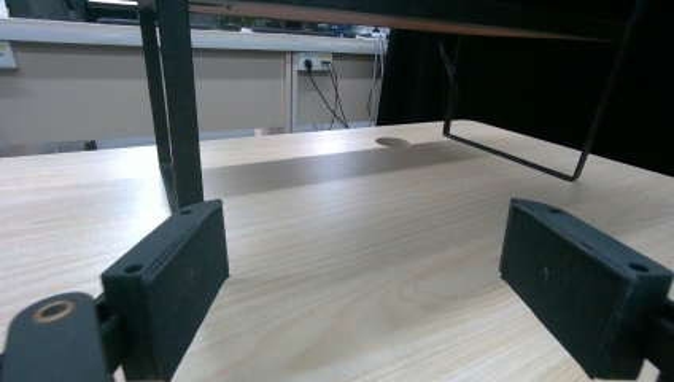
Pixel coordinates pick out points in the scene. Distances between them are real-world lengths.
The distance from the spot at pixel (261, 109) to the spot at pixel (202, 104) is 0.234 m.
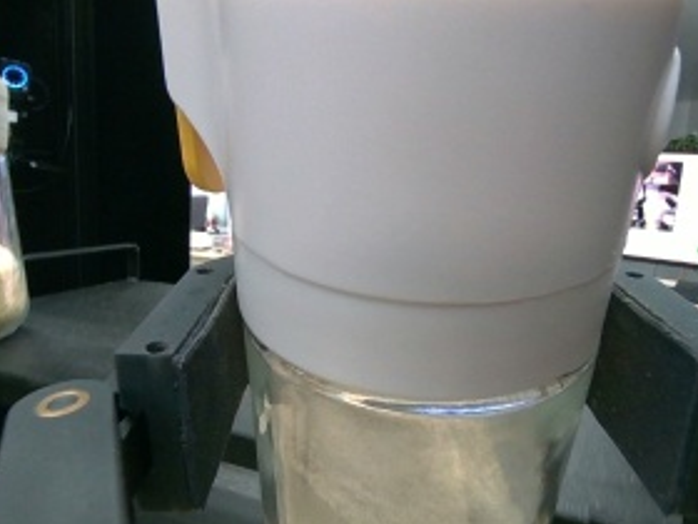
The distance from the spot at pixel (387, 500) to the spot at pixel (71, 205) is 1.483 m.
